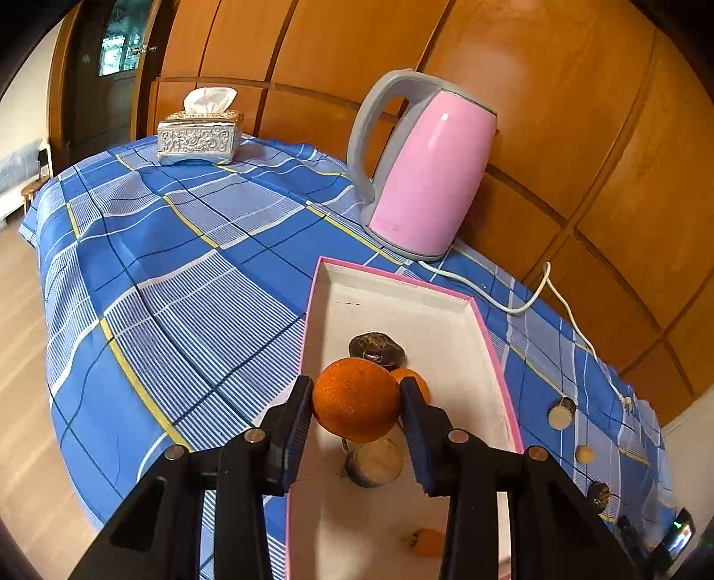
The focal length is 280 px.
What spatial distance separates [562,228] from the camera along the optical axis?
1.259 feet

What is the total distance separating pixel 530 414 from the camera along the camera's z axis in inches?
9.96

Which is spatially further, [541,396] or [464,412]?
[541,396]

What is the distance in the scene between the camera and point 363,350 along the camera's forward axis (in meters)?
0.209

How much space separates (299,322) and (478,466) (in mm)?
203

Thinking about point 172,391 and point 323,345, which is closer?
point 172,391

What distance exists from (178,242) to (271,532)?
0.979ft

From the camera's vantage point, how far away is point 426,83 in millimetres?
222

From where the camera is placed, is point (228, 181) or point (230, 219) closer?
point (230, 219)

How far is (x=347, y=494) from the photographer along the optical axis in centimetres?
15.1

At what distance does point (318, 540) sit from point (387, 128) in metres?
0.605

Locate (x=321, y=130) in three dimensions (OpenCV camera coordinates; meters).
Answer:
(-0.075, -0.411, 0.524)

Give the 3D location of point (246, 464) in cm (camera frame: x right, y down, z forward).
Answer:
(-2.9, 4.1, 6.1)

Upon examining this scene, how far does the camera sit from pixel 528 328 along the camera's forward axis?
1.213 ft

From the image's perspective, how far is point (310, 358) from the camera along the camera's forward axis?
0.208 m

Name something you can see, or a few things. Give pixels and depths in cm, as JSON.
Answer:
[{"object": "pink-rimmed tray", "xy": [451, 312], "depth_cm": 30.4}, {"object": "dark fruit", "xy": [377, 350], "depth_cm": 21.0}]

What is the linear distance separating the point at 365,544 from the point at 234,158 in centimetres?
61.4

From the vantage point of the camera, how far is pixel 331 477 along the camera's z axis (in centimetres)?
15.7
